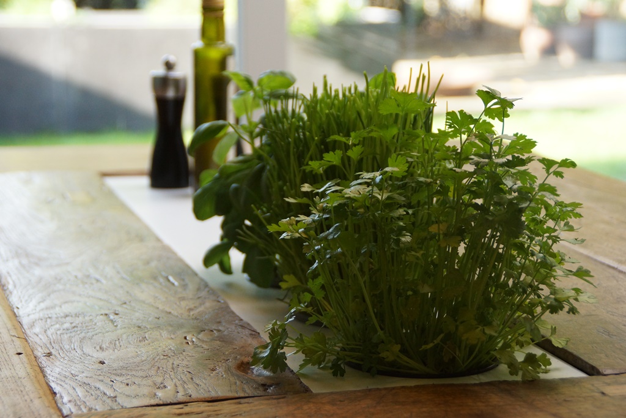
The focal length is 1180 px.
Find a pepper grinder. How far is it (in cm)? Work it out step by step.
Position in the image: (169, 128)
Edges: (169, 55), (169, 188)
Span in the image = 188 − 55 = 133 px
True span ≈ 18.6 cm
Depth = focal length × true span / span in the image = 1180 × 18.6 / 133 = 165.0 cm
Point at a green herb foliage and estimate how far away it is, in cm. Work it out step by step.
Position in the image: (427, 246)
Edges: (255, 351), (578, 204)
Span in the image = √((578 − 255)² + (351 − 204)²) = 355 px
True span ≈ 30.8 cm
Depth = focal length × true span / span in the image = 1180 × 30.8 / 355 = 102.4 cm
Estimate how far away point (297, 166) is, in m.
1.114
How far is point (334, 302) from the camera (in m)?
1.033
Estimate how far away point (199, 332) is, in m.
1.116
